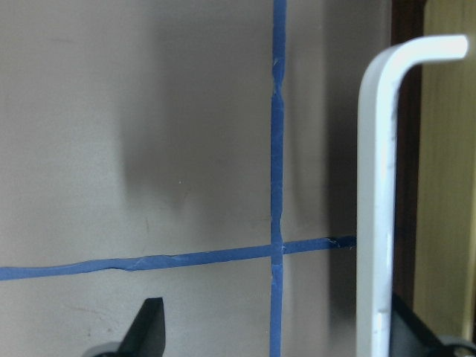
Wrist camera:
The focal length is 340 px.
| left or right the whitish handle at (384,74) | right |
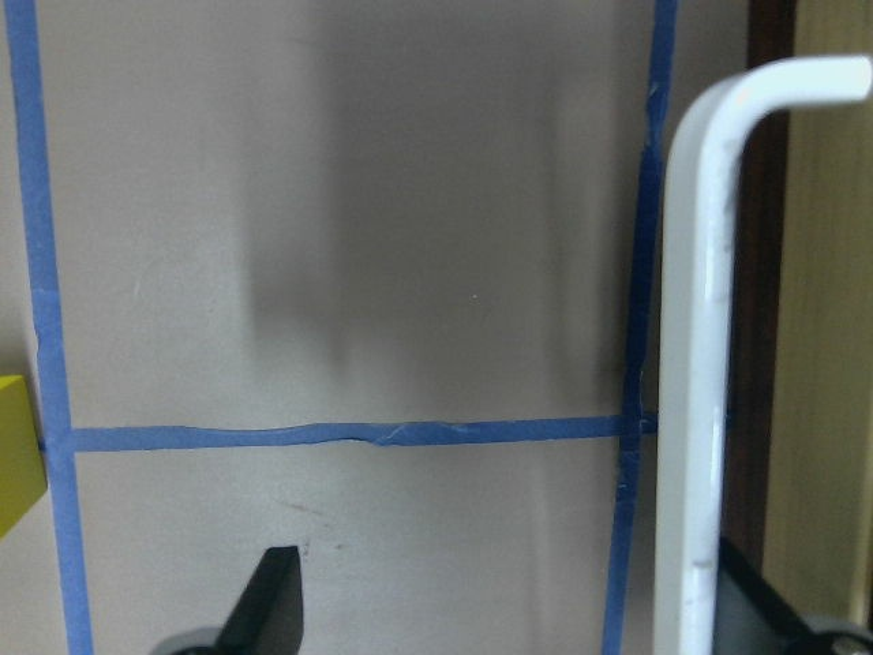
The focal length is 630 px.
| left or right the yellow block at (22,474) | left |
